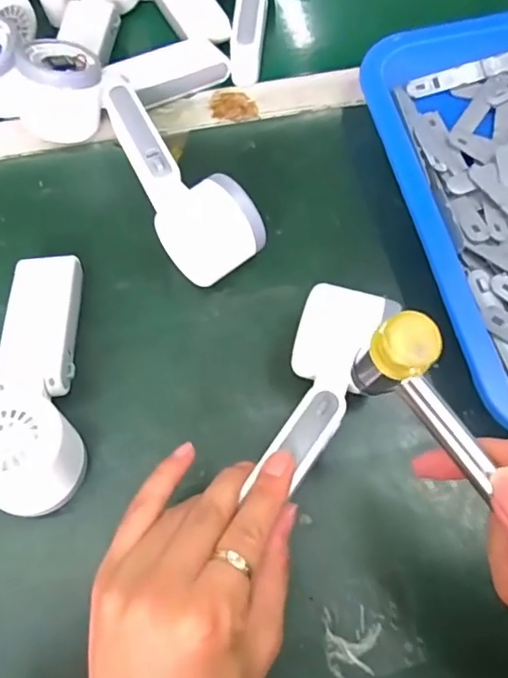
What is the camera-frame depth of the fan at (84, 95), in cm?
41.6
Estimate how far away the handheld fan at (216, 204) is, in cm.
38.6
